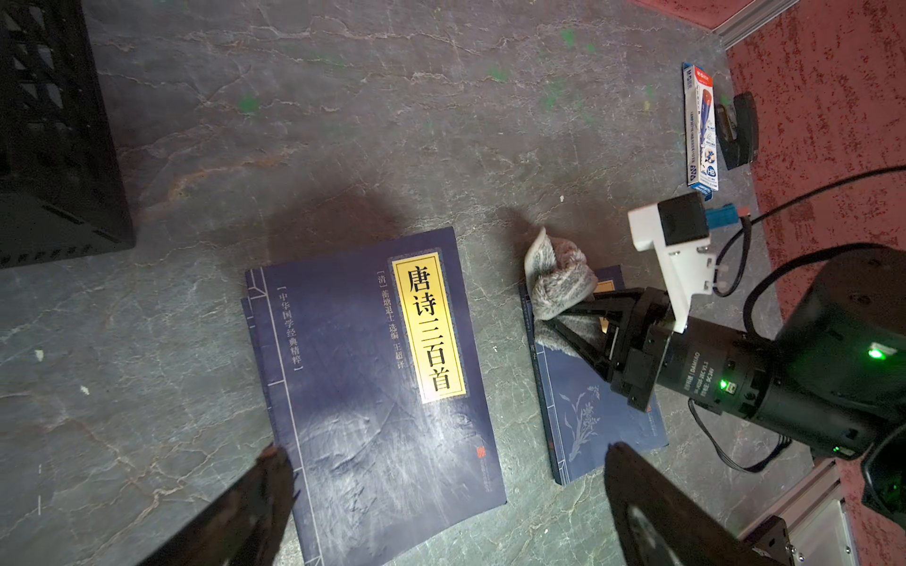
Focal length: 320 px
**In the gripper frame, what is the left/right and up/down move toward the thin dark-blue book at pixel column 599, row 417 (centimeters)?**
15.5 to the right, 17.8 down

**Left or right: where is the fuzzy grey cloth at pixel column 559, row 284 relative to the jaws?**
right

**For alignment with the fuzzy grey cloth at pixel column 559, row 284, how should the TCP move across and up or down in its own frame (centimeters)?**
9.6 to the right, 4.0 down

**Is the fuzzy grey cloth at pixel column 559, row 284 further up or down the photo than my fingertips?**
up

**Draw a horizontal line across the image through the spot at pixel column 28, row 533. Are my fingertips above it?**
yes

